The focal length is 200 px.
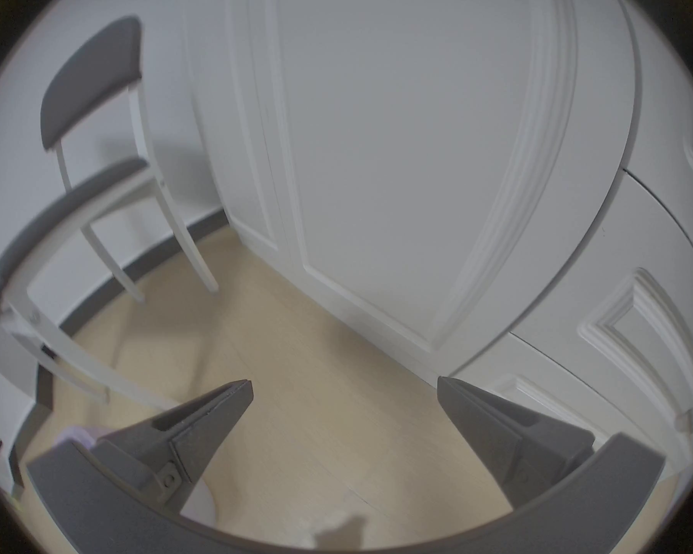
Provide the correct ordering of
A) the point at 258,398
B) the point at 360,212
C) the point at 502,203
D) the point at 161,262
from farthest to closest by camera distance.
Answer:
the point at 161,262 > the point at 258,398 > the point at 360,212 > the point at 502,203

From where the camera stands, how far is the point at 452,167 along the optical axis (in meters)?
0.138

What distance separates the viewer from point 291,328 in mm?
467

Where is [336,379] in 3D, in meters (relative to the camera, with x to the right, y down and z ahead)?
(-0.019, 0.213, 0.385)

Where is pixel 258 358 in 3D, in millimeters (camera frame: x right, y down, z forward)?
(-200, 184, 407)

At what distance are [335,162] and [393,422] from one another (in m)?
0.438

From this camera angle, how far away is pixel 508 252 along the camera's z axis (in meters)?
0.141

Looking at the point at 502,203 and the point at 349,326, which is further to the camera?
the point at 349,326

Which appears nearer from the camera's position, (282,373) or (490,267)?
(490,267)

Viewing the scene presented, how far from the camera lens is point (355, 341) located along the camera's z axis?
0.447m

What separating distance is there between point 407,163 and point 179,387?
589 millimetres

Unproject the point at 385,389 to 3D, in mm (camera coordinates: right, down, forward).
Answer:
(81, 230, 370)

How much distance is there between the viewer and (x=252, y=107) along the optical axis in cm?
24.0

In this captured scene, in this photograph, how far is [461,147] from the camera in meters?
0.124

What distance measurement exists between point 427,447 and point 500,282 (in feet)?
1.102

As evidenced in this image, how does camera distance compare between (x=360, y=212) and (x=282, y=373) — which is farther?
(x=282, y=373)

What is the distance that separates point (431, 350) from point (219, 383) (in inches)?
17.19

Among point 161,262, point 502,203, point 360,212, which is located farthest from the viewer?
point 161,262

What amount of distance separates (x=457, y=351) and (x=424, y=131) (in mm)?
262

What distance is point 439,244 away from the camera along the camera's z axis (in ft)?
0.614

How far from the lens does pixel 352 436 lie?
0.306 meters

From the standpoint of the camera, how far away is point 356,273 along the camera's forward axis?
1.018 ft

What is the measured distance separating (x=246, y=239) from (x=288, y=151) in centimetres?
47.3
